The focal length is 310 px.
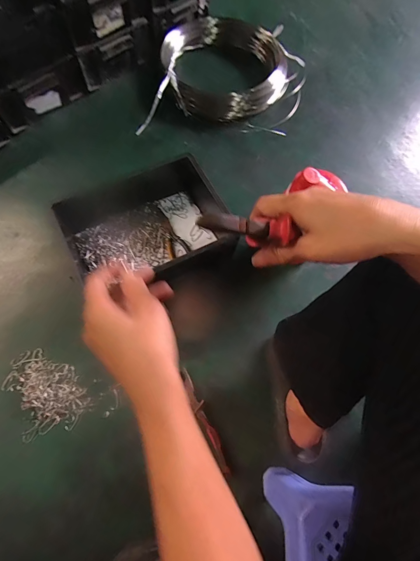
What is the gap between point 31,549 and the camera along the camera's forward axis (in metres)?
0.513

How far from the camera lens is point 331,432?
1.729 ft

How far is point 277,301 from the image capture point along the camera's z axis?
0.638 m

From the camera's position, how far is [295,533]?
421 mm

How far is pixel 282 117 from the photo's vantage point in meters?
0.913

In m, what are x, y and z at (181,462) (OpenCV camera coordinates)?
(-0.020, 0.126, 0.212)

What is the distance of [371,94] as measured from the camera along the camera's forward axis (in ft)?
3.293

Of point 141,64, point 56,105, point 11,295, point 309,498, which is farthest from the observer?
point 141,64

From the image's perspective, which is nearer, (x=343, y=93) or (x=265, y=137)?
(x=265, y=137)

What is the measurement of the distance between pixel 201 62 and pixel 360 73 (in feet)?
1.768

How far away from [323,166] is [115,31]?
2.261 ft

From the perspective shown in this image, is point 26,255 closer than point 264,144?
Yes

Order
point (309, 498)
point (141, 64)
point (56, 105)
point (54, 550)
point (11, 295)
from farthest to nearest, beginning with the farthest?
point (141, 64), point (56, 105), point (11, 295), point (54, 550), point (309, 498)

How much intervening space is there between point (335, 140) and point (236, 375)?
723 millimetres

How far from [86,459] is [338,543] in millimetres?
427

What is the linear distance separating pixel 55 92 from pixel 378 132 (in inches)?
36.48

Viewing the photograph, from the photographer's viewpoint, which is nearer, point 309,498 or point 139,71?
point 309,498

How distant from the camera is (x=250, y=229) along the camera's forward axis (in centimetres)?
24.4

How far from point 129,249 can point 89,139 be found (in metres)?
0.423

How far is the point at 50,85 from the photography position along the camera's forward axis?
821 millimetres

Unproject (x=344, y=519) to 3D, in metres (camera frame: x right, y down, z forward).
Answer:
(0.185, 0.328, 0.420)

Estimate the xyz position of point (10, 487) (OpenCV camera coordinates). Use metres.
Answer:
(-0.354, 0.366, 0.543)

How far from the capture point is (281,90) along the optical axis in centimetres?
97.0
